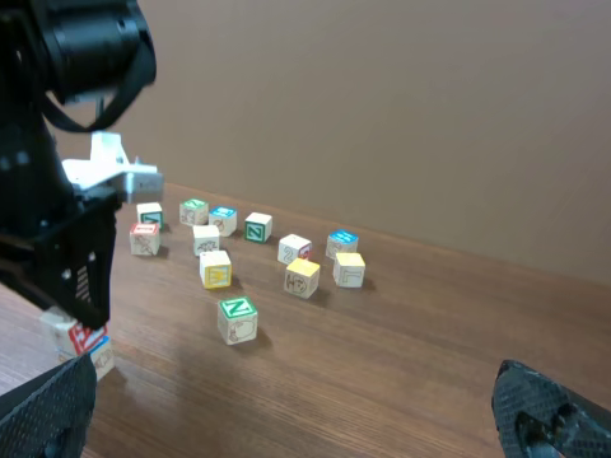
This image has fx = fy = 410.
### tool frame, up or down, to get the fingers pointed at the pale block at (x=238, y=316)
Down

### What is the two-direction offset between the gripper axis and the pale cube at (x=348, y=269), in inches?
2.3 in to the right, 6.7 in down

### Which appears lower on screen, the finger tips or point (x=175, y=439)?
Point (x=175, y=439)

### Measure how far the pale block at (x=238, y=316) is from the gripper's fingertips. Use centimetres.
28.5 cm

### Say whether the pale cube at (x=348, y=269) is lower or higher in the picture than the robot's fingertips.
Higher

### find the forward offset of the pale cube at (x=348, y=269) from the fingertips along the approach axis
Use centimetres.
34.3 cm

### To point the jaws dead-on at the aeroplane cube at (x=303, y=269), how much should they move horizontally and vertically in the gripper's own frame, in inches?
0.3 in to the right, 6.3 in down

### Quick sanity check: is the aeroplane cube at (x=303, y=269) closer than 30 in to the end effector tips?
Yes

